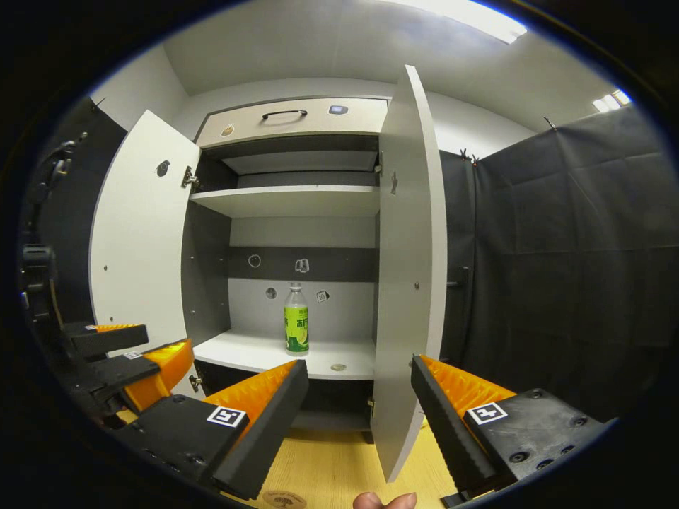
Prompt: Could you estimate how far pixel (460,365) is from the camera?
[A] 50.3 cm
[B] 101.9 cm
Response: B

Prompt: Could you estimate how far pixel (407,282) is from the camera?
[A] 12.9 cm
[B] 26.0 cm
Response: B

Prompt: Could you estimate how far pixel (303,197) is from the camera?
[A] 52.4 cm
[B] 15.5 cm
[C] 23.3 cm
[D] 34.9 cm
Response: A

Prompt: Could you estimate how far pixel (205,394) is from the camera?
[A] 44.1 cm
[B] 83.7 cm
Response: A

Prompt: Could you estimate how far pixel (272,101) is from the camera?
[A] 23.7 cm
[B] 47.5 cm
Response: B

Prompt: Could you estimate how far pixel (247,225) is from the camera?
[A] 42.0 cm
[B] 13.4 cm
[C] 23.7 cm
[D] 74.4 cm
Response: D

